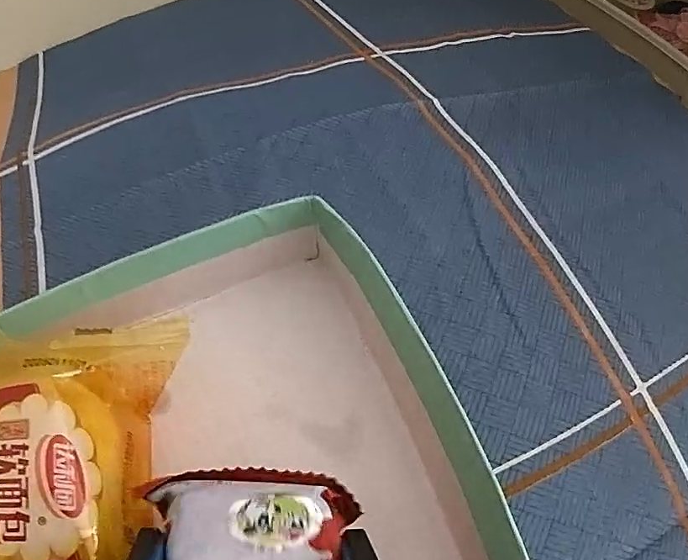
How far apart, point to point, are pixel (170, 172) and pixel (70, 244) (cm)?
About 5.5 cm.
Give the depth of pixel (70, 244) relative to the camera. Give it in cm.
About 20.4 cm.
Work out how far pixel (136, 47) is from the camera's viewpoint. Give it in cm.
About 31.3 cm.
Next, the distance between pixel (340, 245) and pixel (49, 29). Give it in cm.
About 33.3 cm.
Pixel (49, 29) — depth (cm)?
About 33.0 cm.
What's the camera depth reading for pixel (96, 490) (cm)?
About 10.7 cm.
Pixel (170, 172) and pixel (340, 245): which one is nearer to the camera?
Pixel (340, 245).
